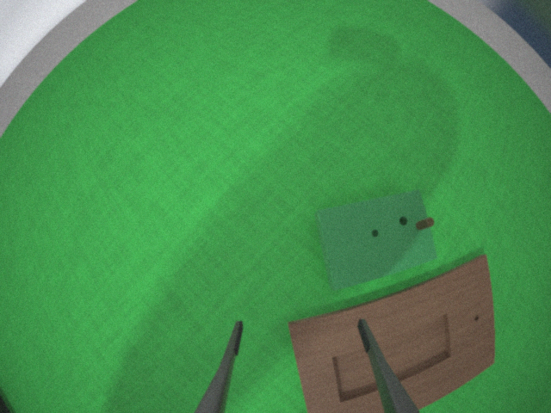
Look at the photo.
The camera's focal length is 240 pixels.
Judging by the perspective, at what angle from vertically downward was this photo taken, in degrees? 14 degrees.
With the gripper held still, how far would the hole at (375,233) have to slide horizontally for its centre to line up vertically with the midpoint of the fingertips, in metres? 0.08 m.
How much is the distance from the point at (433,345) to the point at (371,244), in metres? 0.12 m.
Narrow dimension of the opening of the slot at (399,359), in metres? 0.05 m.
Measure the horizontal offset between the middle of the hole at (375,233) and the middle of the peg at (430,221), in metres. 0.04 m.
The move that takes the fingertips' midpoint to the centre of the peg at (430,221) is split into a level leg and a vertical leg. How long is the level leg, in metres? 0.12 m.
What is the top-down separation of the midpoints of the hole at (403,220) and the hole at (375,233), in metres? 0.03 m.
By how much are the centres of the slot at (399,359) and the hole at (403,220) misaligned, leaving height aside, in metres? 0.12 m.
